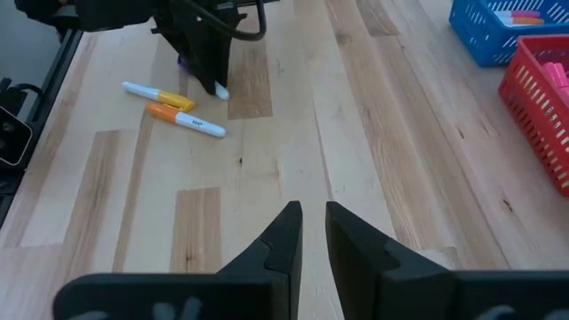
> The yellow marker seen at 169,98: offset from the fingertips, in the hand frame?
left: 5.1 inches, up: 0.5 inches, forward: 7.9 inches
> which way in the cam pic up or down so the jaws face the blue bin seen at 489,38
up
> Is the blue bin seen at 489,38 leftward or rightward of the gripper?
right
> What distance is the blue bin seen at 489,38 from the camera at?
around 11.7 inches
